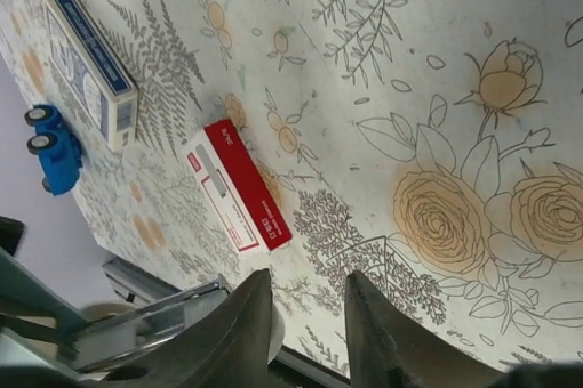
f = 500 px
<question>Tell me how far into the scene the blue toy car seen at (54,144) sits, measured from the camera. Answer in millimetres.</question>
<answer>466 mm.</answer>
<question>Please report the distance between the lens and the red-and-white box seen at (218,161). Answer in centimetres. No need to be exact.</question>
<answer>24 cm.</answer>
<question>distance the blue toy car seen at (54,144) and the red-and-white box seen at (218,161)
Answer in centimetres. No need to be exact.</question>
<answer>31 cm.</answer>
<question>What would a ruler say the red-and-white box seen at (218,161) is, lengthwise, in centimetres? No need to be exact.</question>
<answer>7 cm.</answer>
